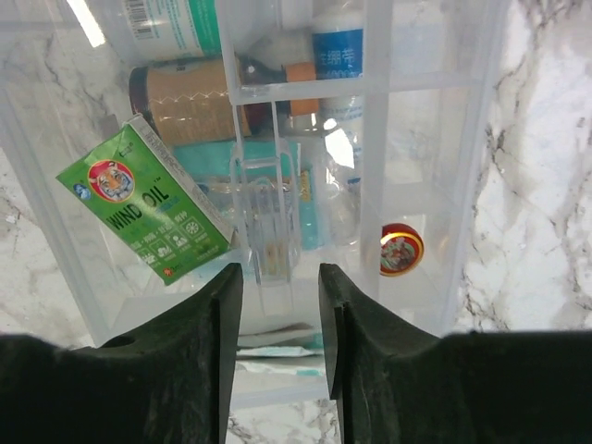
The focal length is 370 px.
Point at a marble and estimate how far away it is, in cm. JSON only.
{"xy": [527, 273], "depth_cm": 32.9}
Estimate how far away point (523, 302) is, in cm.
34.6
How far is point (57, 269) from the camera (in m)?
0.278
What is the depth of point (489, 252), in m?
0.313
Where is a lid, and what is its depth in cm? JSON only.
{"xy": [401, 244], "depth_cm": 16.1}
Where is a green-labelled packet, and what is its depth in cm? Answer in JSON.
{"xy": [130, 180], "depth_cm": 12.2}
